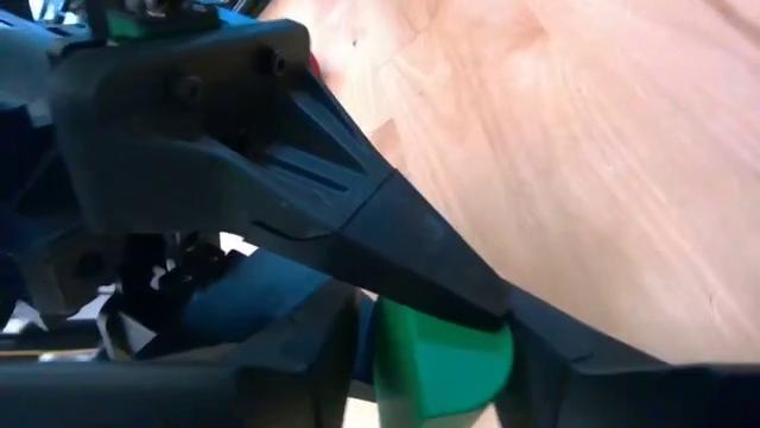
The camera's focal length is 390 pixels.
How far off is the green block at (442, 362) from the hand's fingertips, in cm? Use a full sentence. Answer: The green block at (442, 362) lies roughly 4.4 centimeters from the fingertips.
